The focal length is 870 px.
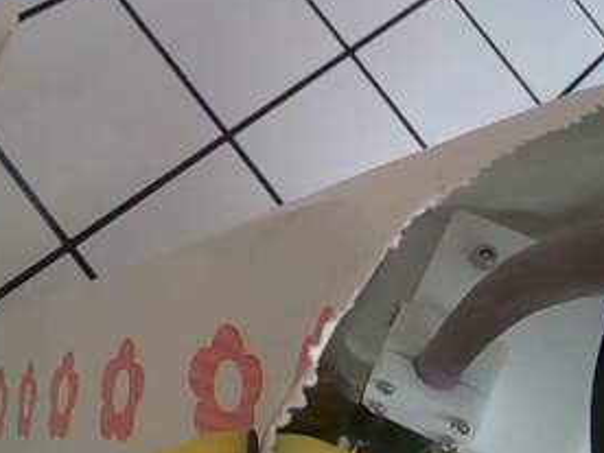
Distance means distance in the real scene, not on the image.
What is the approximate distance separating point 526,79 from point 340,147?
0.517 feet

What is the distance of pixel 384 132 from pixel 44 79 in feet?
0.604

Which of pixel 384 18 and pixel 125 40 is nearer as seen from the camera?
pixel 125 40

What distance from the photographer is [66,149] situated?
37.6 centimetres

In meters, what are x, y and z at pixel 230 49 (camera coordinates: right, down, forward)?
(-0.037, -0.091, 0.439)

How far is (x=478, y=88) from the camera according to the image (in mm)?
518

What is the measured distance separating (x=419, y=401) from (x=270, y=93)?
29.5 centimetres

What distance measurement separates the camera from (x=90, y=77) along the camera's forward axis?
1.292 ft

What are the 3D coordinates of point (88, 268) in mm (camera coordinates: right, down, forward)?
(-91, 18, 364)

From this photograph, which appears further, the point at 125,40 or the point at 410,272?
the point at 125,40

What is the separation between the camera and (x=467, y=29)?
53.2 centimetres

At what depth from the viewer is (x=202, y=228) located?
1.302ft

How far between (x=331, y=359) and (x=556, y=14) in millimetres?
470

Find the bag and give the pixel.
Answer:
(75, 379)

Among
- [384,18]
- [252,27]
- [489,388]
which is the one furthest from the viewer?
[384,18]

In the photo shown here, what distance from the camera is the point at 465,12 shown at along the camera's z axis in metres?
0.537

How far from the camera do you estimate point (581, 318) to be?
17.8 cm

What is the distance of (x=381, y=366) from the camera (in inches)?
6.62
